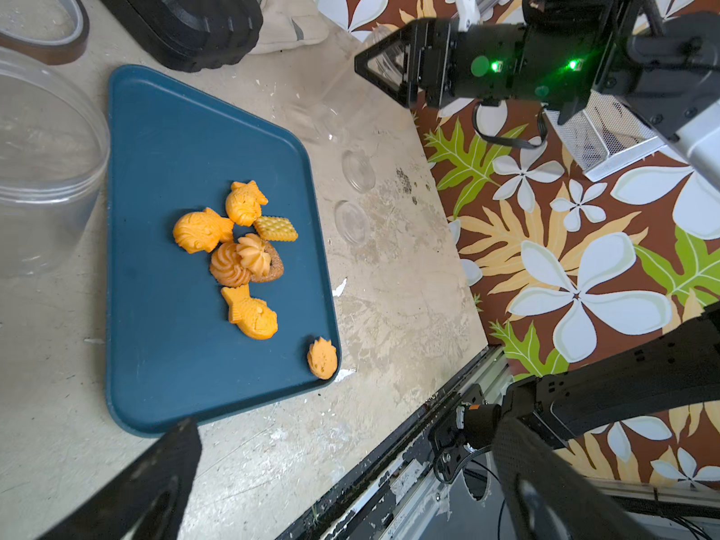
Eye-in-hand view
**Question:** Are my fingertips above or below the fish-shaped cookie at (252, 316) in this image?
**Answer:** The fingertips appear below the fish-shaped cookie at (252, 316) in the image.

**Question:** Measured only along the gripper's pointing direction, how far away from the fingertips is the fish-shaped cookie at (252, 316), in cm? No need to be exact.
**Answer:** Approx. 17 cm.

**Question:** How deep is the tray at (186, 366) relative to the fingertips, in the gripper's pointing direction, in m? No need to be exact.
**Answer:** That'd be 0.12 m.

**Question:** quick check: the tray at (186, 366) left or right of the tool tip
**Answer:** Left.

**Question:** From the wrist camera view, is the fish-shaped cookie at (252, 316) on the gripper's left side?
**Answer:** yes

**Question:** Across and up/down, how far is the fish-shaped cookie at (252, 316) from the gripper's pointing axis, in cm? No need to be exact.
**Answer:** The gripper should go 9 cm left and 8 cm down.

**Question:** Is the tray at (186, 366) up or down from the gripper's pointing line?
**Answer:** In the tool frame, the vertical direction toward the tray at (186, 366) is down.

